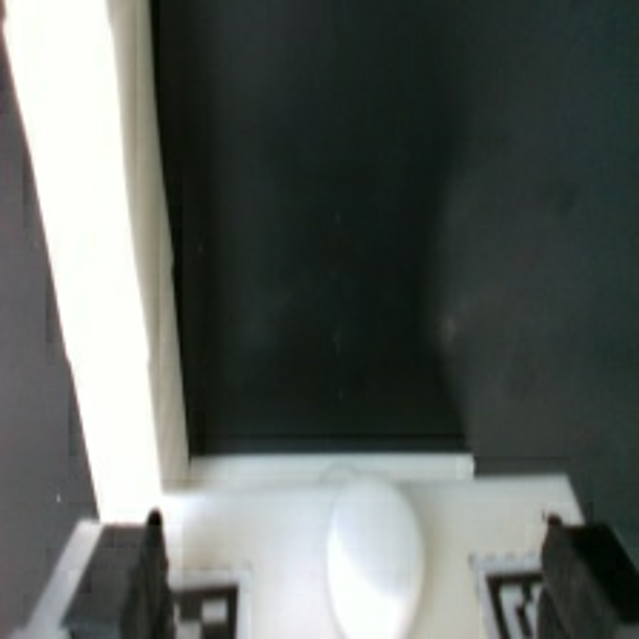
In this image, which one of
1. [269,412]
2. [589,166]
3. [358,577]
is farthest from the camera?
[269,412]

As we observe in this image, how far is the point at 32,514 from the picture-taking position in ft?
0.595

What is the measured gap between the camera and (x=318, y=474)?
7.11 inches

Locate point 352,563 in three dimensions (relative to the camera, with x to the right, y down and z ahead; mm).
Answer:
(5, 27, 86)

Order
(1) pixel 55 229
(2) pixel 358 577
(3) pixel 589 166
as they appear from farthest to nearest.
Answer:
(3) pixel 589 166 > (1) pixel 55 229 > (2) pixel 358 577

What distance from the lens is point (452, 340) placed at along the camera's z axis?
0.166m

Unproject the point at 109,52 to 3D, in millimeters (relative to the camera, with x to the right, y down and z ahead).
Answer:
(-46, -32, 97)

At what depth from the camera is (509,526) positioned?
0.367 feet

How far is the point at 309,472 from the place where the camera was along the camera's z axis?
180 mm

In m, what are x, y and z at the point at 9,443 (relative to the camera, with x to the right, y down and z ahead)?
(-0.118, 0.027, 0.169)

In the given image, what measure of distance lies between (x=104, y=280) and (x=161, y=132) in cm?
3.3

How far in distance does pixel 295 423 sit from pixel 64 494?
0.306 ft

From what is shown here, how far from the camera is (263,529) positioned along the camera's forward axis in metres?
0.109

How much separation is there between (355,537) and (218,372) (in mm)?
90

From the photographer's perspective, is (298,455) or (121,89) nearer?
(121,89)

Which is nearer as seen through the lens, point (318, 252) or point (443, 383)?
point (318, 252)

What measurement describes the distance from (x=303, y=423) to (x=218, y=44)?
0.085 m

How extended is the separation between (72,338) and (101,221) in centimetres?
2.3

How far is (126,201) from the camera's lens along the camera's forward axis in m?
0.109

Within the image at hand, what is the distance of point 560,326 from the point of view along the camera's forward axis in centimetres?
16.6

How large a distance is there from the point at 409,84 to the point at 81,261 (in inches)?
3.68

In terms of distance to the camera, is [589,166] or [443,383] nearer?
[589,166]

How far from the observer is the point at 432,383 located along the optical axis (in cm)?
17.2
